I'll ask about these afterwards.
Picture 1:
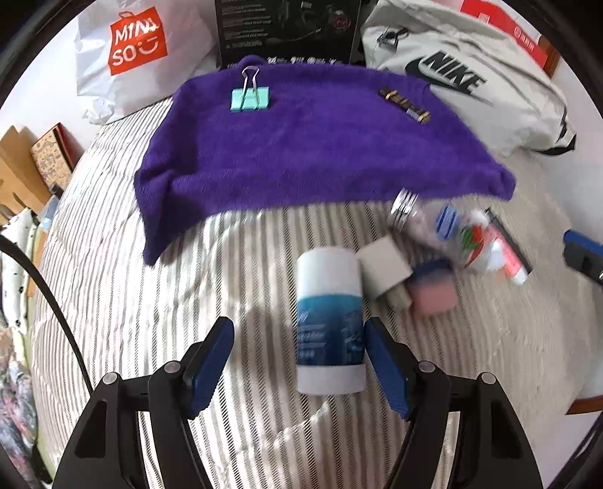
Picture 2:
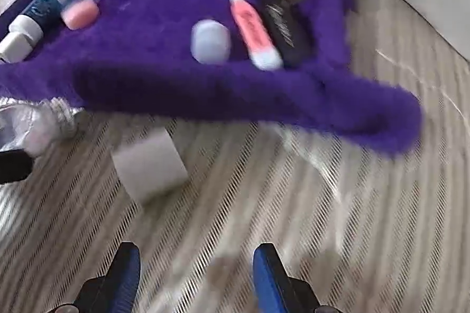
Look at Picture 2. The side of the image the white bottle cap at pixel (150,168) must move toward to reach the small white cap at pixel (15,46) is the left.
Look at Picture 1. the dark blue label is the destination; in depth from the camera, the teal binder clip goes closer
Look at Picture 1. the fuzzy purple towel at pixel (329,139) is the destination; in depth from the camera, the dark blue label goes farther
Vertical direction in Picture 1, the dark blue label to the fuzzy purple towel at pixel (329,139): up.
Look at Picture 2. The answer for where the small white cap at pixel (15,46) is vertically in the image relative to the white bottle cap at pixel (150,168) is up.
